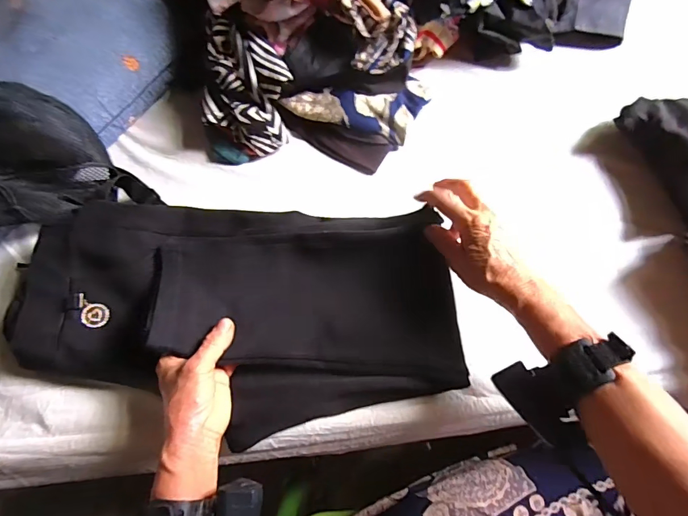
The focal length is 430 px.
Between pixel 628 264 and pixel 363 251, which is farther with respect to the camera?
pixel 628 264

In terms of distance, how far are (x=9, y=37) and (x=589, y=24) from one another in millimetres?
779

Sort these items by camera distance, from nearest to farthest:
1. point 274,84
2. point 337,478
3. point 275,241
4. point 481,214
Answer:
point 481,214
point 275,241
point 274,84
point 337,478

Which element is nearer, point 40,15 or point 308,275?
point 308,275

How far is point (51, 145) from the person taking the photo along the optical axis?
0.484 metres

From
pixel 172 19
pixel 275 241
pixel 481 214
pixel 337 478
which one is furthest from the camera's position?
pixel 337 478

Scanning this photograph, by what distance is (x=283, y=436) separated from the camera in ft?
1.389

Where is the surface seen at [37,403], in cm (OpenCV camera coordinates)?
(-31.1, 14.7, 42.5)

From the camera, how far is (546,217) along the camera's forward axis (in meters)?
0.525

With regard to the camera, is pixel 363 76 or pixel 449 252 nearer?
pixel 449 252

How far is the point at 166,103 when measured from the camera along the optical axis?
0.603 metres

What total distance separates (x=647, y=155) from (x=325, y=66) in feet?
1.312

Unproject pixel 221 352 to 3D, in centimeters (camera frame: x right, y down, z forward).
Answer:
(-11.7, 8.9, 40.1)

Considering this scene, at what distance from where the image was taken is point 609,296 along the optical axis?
470 millimetres

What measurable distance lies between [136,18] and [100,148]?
0.200m

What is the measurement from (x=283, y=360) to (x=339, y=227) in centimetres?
15.2

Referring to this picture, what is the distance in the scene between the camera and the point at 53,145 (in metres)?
0.484

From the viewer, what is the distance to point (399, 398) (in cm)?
42.1

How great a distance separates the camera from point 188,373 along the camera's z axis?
1.227ft

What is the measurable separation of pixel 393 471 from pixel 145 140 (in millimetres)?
778

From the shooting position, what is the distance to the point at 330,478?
2.797 ft

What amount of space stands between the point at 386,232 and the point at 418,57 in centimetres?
31.4

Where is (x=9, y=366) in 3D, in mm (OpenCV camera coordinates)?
(-349, 114, 435)
